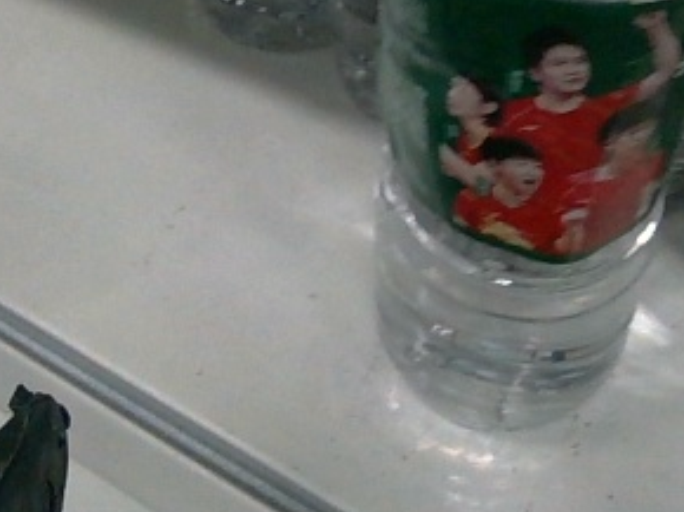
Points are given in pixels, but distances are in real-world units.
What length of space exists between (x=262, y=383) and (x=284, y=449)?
0.019 m

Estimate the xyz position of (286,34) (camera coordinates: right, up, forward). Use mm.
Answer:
(-19, 75, 314)

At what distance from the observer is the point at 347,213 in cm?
27.8

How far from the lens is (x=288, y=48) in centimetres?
32.0

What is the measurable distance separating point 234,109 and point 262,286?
0.073 m

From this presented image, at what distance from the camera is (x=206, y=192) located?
285 mm

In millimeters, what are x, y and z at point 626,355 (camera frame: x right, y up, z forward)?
(74, -26, 244)

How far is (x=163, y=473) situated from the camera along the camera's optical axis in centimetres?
24.4

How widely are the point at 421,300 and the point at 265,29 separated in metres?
0.151

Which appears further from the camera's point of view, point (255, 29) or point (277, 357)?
point (255, 29)

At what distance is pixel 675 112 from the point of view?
0.144 metres

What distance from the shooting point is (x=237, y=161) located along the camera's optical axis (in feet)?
0.958

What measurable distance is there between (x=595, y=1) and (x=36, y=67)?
247 millimetres

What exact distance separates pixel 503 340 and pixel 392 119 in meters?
0.054

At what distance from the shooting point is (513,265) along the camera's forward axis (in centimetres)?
16.6

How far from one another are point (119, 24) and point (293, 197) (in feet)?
0.351

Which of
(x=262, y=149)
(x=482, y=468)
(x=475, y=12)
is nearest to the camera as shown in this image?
(x=475, y=12)

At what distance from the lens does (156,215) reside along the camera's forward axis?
0.919 feet

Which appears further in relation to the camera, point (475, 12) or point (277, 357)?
point (277, 357)

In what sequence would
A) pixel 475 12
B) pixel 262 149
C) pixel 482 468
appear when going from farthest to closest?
1. pixel 262 149
2. pixel 482 468
3. pixel 475 12

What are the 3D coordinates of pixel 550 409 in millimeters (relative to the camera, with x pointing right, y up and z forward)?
(49, -36, 222)

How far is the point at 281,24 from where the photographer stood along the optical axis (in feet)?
1.019

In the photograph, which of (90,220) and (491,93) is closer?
(491,93)
